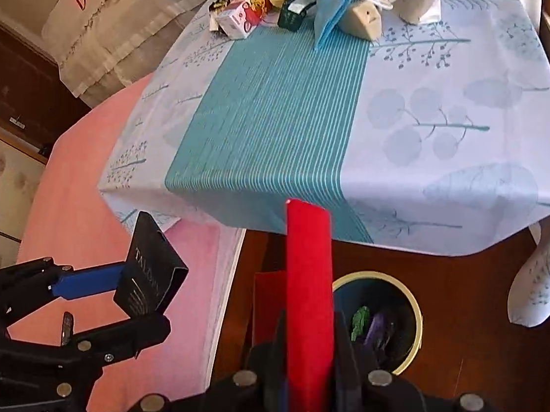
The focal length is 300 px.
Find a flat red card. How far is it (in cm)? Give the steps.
Pixel: (309, 320)
Edge pixels: (286, 339), (332, 339)
Span in pixels = 332 - 286 = 46 px
Actual span ~ 1.4 cm
Depth = focal length * actual span / span in pixels = 300 * 1.4 / 46 = 9.1 cm
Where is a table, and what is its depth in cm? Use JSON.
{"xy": [408, 138], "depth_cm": 21.4}
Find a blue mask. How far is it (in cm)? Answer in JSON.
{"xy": [329, 12], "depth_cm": 24.4}
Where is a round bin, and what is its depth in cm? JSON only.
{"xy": [381, 320], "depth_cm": 74.4}
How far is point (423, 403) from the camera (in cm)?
6.6
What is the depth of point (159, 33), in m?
1.116
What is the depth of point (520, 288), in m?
0.279
